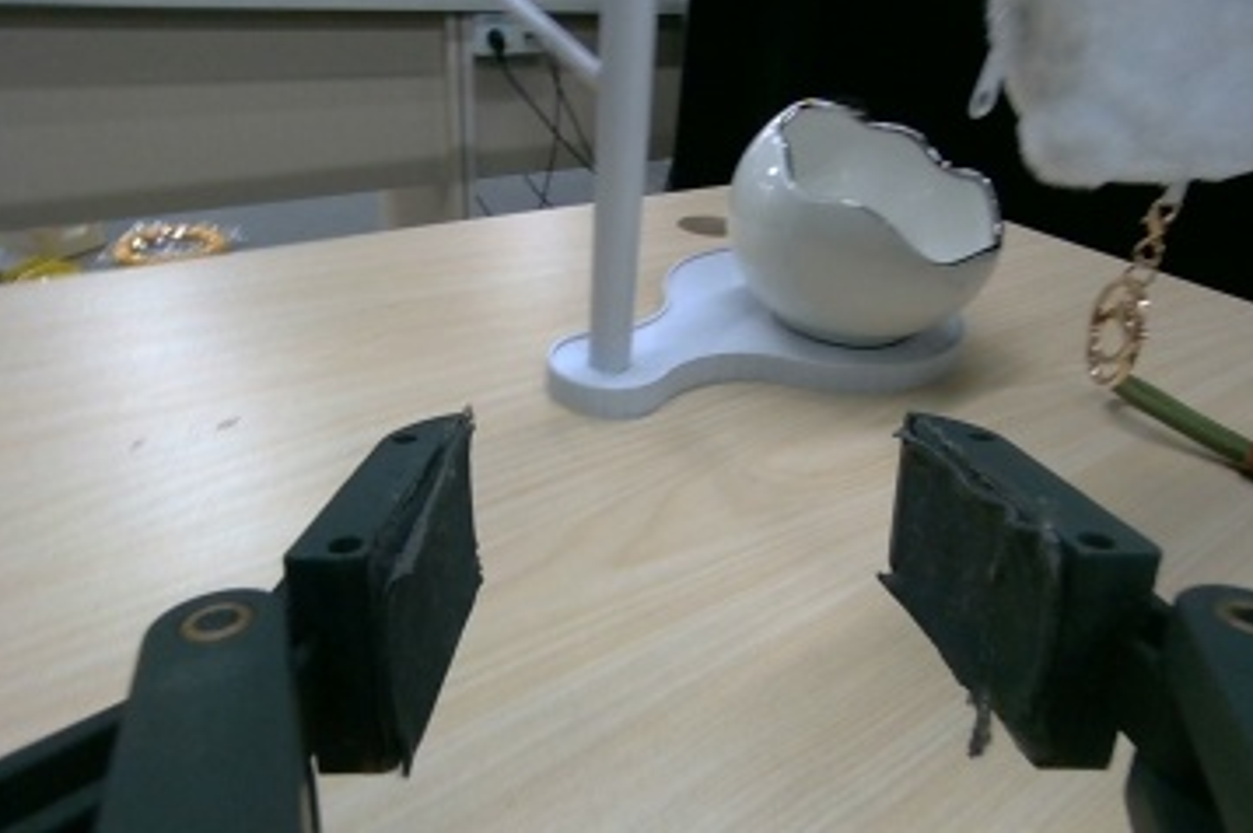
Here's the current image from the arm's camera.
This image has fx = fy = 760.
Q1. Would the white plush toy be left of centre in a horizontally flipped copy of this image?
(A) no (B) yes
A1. (B) yes

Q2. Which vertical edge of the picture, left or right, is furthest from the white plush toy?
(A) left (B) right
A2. (A) left

